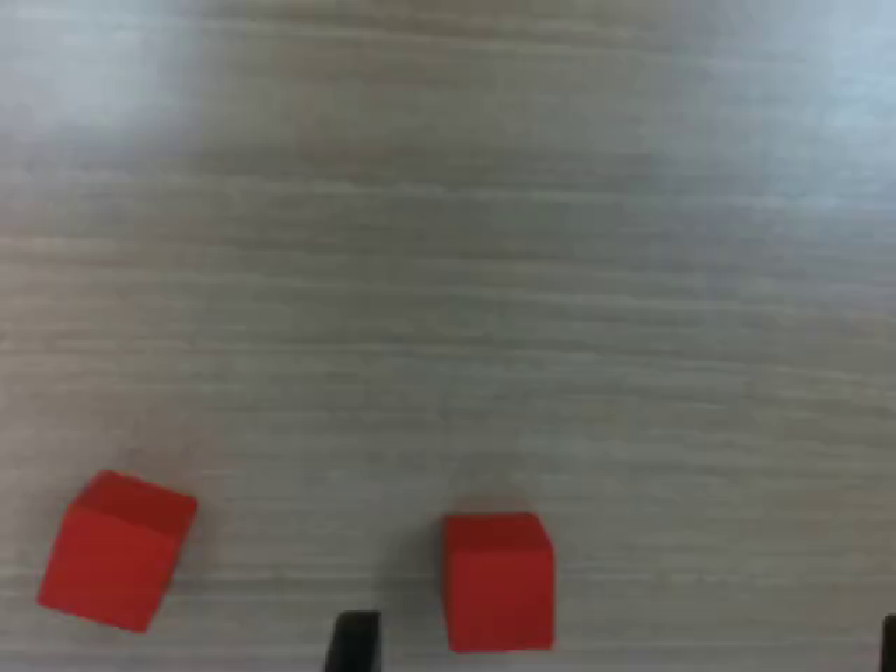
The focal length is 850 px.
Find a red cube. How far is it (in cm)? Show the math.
Location: (126, 525)
Edge pixels: (94, 619), (141, 480)
Size in the image = sqrt((141 - 94)**2 + (619 - 480)**2) = 147 px
True size ~ 3.5 cm
Distance from the camera = focal length * true size / size in the image = 850 * 3.5 / 147 = 20.2 cm
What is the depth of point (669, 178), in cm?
22.2
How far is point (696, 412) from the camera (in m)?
0.23
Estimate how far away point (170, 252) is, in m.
0.21
